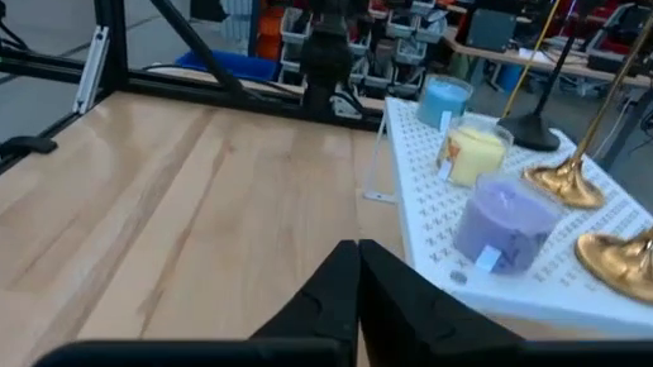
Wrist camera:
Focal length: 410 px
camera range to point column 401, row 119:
45.2 centimetres
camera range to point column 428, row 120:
44.6 centimetres
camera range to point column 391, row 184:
60.5 centimetres
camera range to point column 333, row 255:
9.6 centimetres
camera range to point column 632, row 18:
310.1 centimetres
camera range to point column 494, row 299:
23.4 centimetres
